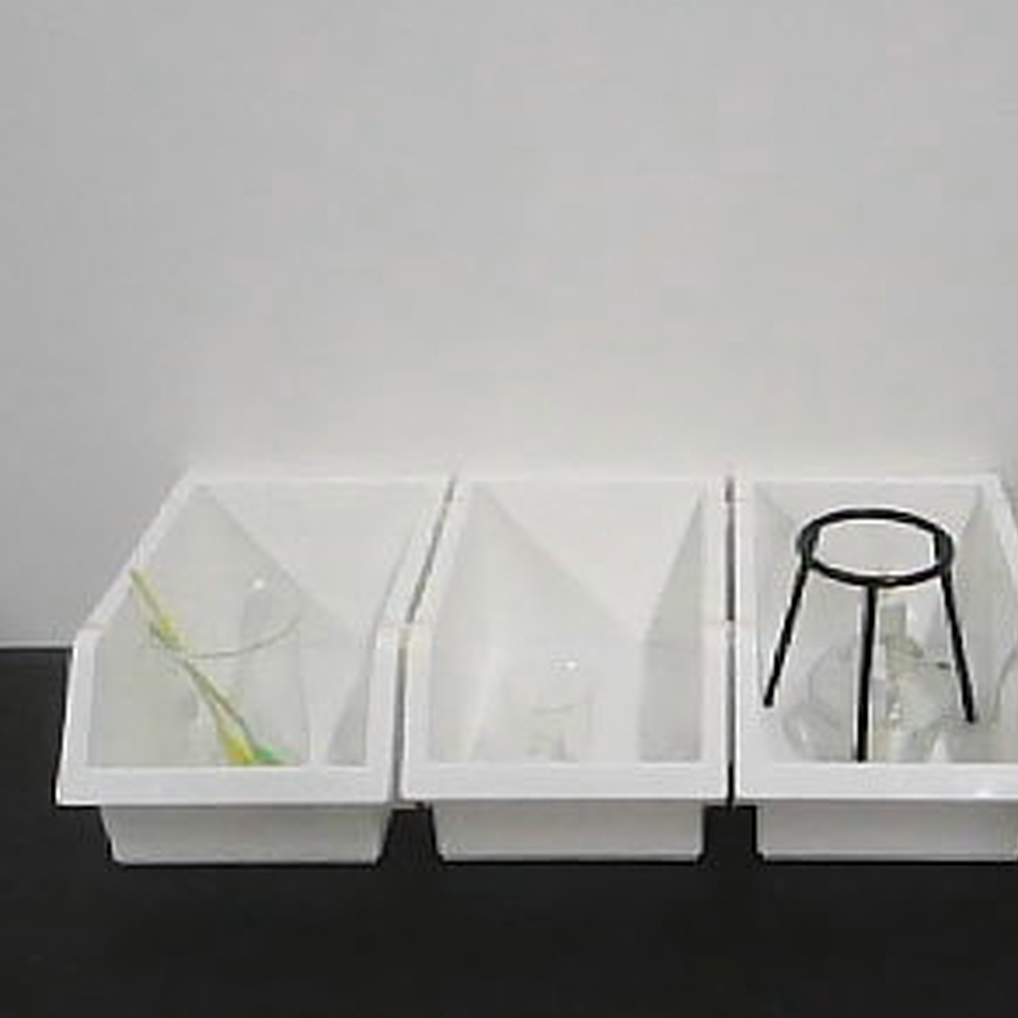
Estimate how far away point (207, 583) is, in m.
0.987
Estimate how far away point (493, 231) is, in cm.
93.3
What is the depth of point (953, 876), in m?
0.837
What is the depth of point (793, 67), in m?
0.897
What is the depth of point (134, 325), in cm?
95.1
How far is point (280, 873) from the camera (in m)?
0.840
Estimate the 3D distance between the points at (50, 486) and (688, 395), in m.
0.376
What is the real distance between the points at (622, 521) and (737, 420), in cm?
8.8
